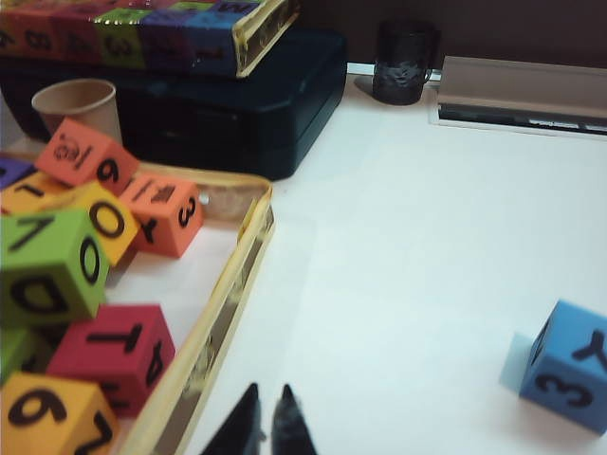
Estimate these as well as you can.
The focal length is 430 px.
Prompt: how far pixel x=516, y=392 from the block tray seen at x=248, y=248
[meters]
Response: Roughly 0.209 m

Prompt: Camera-to-block tray seen at x=248, y=248 range? [meters]
Response: Roughly 0.324 m

Prompt: distance from camera to pixel x=2, y=330? [meters]
Response: Roughly 0.259 m

Prompt: 0.62 m: is pixel x=516, y=392 farther than that from the camera? Write 1 for yes and 0 for no.
Response: 0

Prompt: In this image, which is closer: pixel x=64, y=348 or pixel x=236, y=66?
Response: Pixel x=64, y=348

Prompt: Pixel x=335, y=64 is it farther from camera than pixel x=488, y=221? Write 1 for yes and 0 for no.
Response: 1

